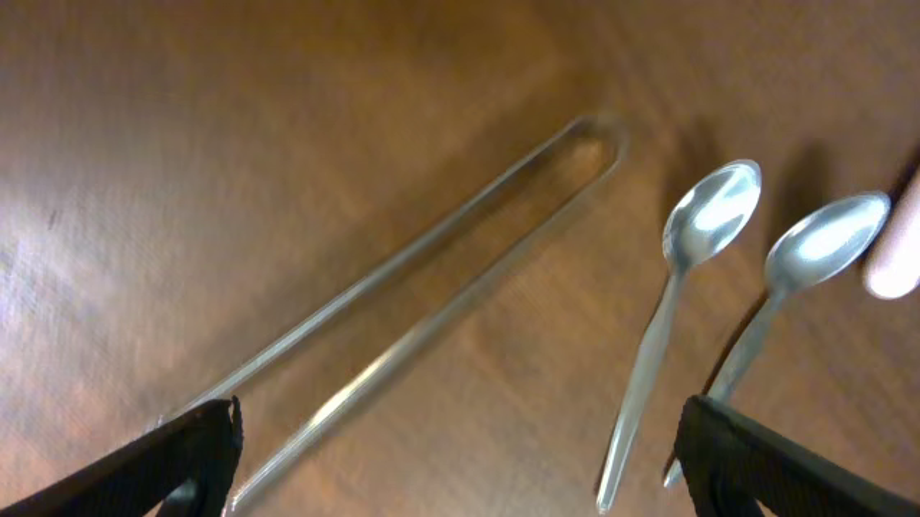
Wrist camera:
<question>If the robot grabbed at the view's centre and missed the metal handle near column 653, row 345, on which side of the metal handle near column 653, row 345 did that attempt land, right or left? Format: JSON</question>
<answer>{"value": "left"}</answer>
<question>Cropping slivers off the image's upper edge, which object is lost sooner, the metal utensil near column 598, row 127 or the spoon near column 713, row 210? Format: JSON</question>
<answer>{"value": "the metal utensil"}</answer>
